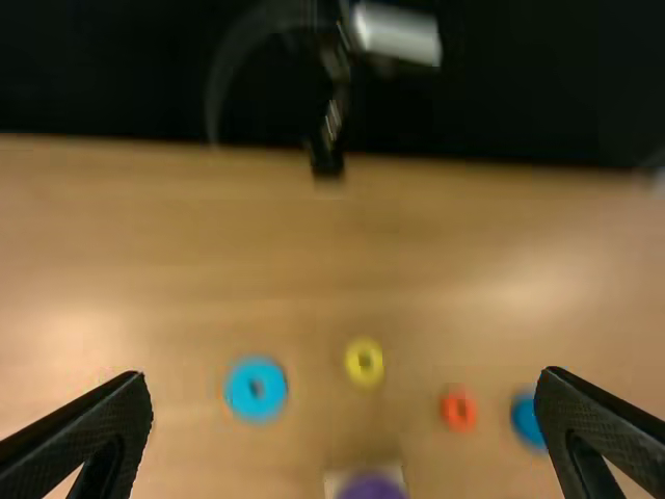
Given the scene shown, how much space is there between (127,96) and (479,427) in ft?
2.213

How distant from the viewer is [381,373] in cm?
48.5

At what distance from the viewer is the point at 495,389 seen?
0.515 metres

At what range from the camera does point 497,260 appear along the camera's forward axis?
62.0 centimetres

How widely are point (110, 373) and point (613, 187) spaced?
90.2cm

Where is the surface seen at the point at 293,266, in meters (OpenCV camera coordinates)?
(-0.054, 0.024, 0.521)

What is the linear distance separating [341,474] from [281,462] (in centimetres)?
6.4

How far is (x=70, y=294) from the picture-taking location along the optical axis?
43.3cm

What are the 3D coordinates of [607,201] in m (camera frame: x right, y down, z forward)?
(0.517, -0.089, 0.767)

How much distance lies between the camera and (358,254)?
0.557m

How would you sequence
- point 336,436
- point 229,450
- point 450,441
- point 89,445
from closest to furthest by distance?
point 89,445
point 229,450
point 336,436
point 450,441

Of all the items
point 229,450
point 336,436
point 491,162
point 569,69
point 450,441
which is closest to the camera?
point 229,450

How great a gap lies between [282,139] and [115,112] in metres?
0.264

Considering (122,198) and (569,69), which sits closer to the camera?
(122,198)

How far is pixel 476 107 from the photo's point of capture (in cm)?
73.1

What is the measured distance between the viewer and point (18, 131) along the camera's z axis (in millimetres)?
641

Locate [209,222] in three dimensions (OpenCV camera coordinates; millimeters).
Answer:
(-162, -31, 519)

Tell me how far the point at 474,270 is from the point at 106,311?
1.577 ft

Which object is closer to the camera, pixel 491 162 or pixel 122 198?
pixel 122 198

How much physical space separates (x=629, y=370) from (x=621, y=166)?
0.579m

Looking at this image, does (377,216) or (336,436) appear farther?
(377,216)

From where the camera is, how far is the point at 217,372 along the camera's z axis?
437 millimetres

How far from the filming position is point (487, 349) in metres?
0.540
